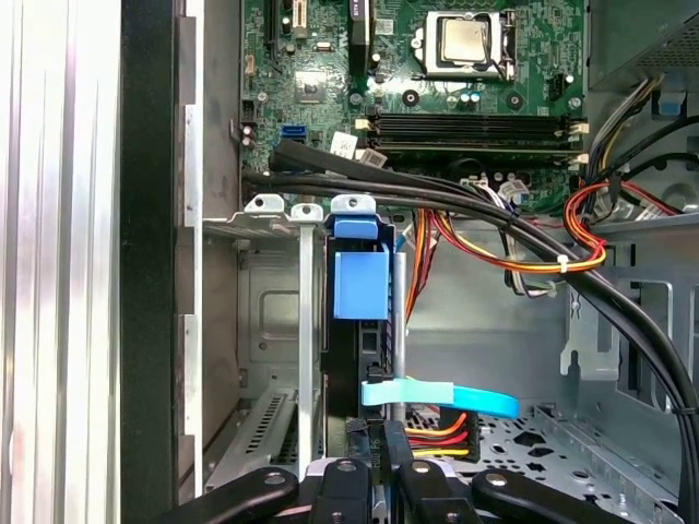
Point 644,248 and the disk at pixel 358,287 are 188 mm apart.
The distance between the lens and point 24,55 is 323 mm.
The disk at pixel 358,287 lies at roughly 169 mm from the camera.
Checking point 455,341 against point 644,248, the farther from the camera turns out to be point 455,341.
